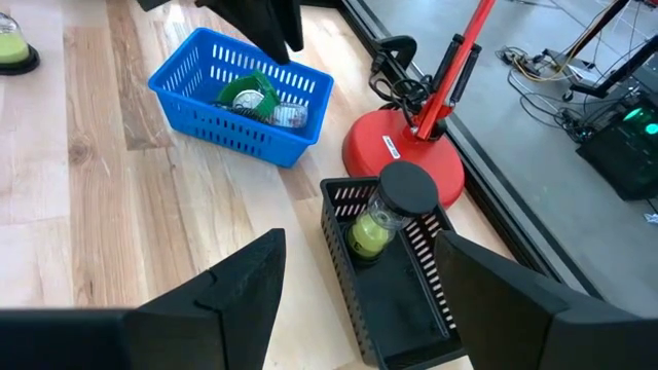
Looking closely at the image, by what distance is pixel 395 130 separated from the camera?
1.307ft

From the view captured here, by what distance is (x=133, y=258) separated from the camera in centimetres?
25.1

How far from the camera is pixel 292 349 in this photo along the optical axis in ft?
0.812

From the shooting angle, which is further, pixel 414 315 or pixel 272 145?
pixel 272 145

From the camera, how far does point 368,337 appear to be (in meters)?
0.234

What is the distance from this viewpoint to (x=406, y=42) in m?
0.524

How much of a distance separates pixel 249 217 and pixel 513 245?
0.293 metres

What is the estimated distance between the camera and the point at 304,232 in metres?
0.310

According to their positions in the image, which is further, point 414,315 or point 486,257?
point 414,315

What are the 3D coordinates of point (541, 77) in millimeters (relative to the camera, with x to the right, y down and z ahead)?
(1963, -1021, 3070)

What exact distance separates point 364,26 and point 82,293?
0.528m

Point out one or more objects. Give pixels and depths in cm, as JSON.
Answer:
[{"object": "black bin", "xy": [396, 309], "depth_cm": 29.0}]

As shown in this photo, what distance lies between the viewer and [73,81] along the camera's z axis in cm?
32.9

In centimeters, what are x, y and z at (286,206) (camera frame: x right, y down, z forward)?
(-4.1, 1.8, 32.1)

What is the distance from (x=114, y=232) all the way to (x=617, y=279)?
232.2cm

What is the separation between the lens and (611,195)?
2250 millimetres

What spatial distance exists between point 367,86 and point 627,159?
262.2cm

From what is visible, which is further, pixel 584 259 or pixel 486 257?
pixel 584 259
